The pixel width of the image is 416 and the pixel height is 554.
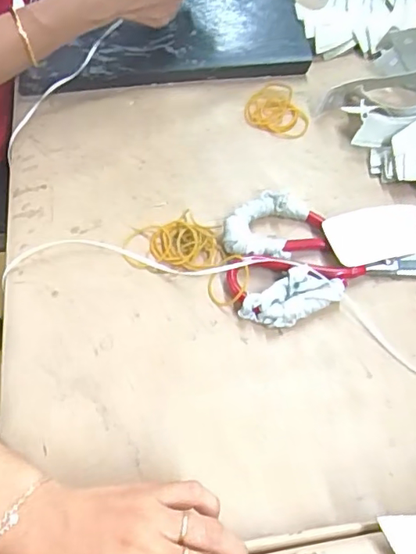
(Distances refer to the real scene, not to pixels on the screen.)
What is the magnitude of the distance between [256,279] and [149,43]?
30.3 centimetres

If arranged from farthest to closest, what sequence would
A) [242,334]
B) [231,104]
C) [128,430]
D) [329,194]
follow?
1. [231,104]
2. [329,194]
3. [242,334]
4. [128,430]

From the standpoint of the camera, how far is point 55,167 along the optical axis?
1.707 feet

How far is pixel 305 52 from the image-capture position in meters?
0.59

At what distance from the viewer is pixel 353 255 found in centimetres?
45.3

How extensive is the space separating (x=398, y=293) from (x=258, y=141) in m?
0.20

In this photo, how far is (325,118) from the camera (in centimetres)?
55.3

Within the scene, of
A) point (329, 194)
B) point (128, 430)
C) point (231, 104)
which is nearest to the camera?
point (128, 430)

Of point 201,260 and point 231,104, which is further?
point 231,104

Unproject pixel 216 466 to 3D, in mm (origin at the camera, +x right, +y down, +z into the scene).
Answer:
(6, 135, 375)

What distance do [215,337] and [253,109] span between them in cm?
25.9

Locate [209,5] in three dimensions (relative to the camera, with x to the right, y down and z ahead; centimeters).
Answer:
(0.1, -30.9, 61.8)

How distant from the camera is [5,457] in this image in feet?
1.00

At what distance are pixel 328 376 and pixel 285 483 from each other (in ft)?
0.29

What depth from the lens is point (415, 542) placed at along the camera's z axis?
30.4 cm

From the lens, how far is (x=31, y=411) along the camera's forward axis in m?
0.40

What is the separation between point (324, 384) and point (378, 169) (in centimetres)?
22.5

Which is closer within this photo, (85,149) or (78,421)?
(78,421)

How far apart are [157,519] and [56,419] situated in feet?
0.45

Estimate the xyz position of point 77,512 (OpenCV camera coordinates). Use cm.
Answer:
(-7.1, 12.9, 29.0)

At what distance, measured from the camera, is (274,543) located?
330 millimetres

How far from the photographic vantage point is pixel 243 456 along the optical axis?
37.7cm

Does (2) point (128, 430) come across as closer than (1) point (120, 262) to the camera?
Yes
